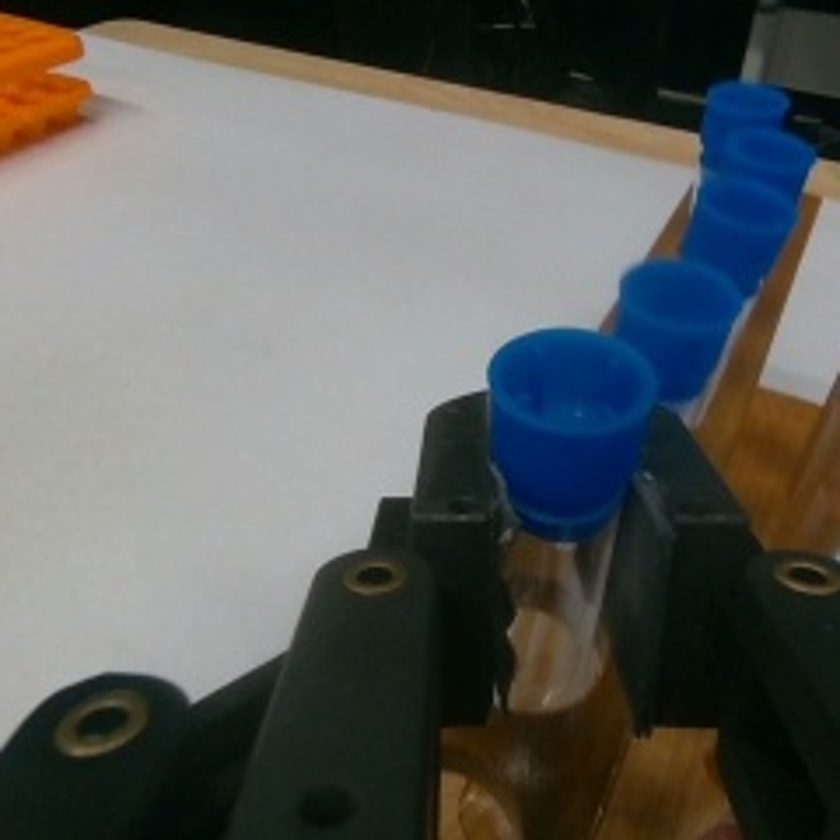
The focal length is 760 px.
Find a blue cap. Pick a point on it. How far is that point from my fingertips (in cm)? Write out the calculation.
Where the fingertips would meet: pixel (531, 463), depth: about 11.2 cm
Blue cap: pixel (572, 383), depth: about 8.4 cm
Forward = object depth - fingertip depth = 8.4 - 11.2 = -2.8 cm
Right of the fingertips: about 0.2 cm
Down from the fingertips: about -1.0 cm
Distance = sqrt(forward^2 + right^2 + down^2) = sqrt((-2.8)^2 + 0.2^2 + (-1.0)^2) = 3.0 cm
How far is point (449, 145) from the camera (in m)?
0.437
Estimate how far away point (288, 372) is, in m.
0.287
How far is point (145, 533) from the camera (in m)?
0.230
